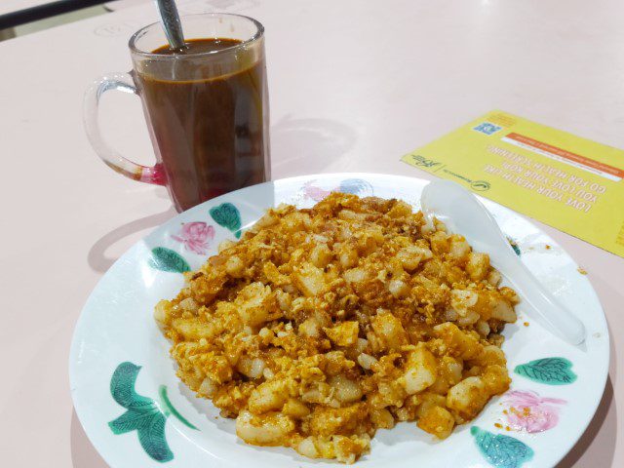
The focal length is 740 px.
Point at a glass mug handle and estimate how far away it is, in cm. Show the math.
Position in the image: (99, 140)
Endpoints: (95, 81), (135, 179)
Size in the image = √((135 − 95)² + (179 − 81)²) = 106 px
Physical size ≈ 6.1 cm
Distance from the camera = focal length × physical size ÷ size in the image = 740 × 6.1 ÷ 106 = 42.6 cm
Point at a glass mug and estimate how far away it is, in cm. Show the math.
Position in the image: (196, 107)
Endpoints: (178, 211), (212, 14)
Size in the image = √((212 − 178)² + (211 − 14)²) = 200 px
Physical size ≈ 11.2 cm
Distance from the camera = focal length × physical size ÷ size in the image = 740 × 11.2 ÷ 200 = 41.4 cm
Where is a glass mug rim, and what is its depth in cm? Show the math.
Position in the image: (200, 54)
Endpoints: (128, 44), (263, 29)
Size in the image = √((263 − 128)² + (44 − 29)²) = 136 px
Physical size ≈ 7.5 cm
Distance from the camera = focal length × physical size ÷ size in the image = 740 × 7.5 ÷ 136 = 40.8 cm
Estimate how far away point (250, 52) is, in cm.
40.5
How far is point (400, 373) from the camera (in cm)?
32.1
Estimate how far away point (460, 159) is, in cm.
49.2
